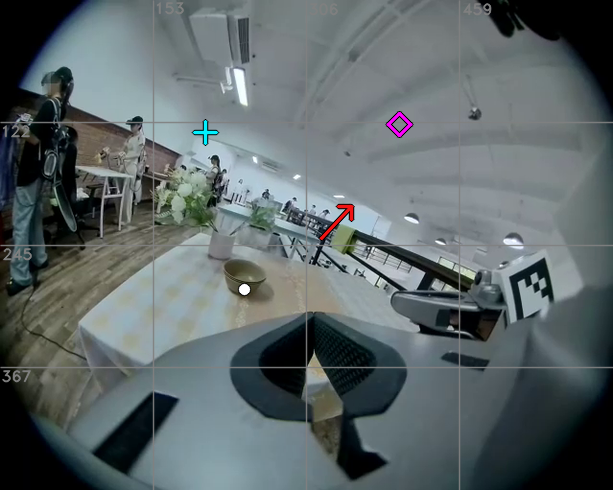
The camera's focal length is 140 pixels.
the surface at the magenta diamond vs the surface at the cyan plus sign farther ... the surface at the cyan plus sign
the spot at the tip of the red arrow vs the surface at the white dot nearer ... the surface at the white dot
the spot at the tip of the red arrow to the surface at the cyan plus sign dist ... 527 centimeters
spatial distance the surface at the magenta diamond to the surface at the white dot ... 391 centimeters
